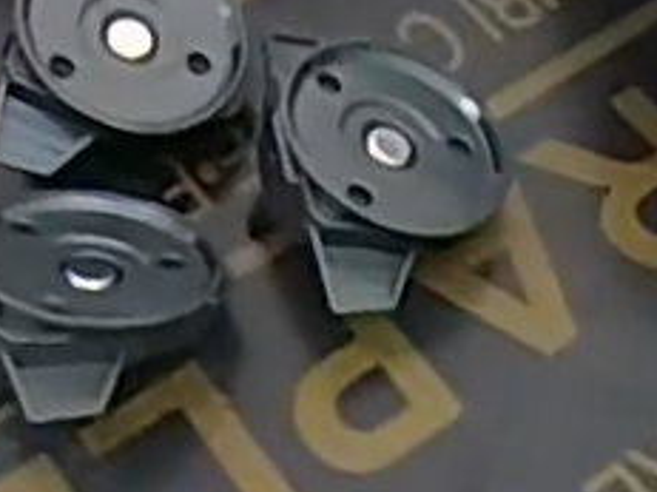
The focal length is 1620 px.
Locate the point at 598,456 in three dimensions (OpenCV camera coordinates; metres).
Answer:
(0.046, 0.035, 0.275)

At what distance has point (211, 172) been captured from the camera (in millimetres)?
306

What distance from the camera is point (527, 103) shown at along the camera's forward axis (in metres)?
0.31

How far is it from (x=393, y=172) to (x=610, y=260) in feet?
0.14

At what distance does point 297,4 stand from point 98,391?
0.347 ft

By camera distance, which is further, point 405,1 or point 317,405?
point 405,1

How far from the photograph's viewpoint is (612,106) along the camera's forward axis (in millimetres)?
312

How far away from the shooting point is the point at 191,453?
276mm

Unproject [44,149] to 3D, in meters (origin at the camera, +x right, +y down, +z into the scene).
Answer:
(-0.051, -0.017, 0.290)

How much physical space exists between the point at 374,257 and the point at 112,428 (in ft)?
0.17

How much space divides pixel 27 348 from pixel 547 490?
89mm

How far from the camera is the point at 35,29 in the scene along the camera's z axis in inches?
11.48

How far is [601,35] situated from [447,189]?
5.8cm

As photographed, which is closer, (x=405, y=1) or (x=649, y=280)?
(x=649, y=280)

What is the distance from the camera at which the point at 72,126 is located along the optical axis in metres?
0.29

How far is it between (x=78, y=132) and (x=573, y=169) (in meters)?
0.09

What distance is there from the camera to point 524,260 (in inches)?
11.56

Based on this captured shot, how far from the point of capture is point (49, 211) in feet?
0.92

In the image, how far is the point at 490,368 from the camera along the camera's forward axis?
0.28 metres

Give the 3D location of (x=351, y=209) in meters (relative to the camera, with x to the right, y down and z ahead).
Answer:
(0.004, -0.006, 0.274)
